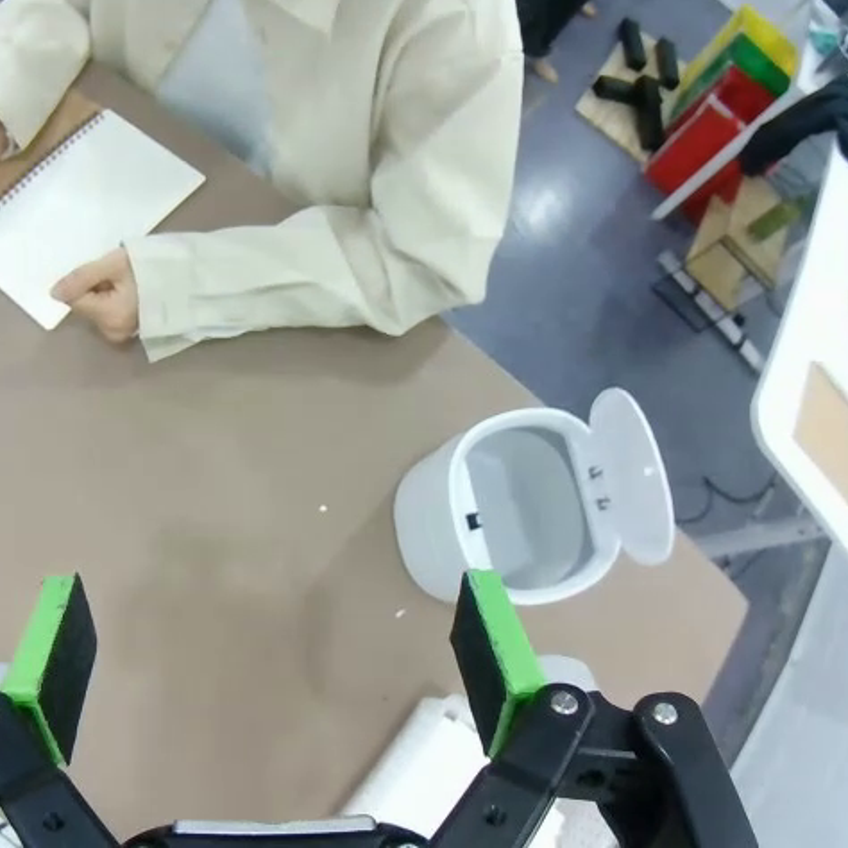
(1) Width of the open-lidded white round bin at column 534, row 498 please. Report lengths in mm. Tell me briefly.
Solution: 132 mm
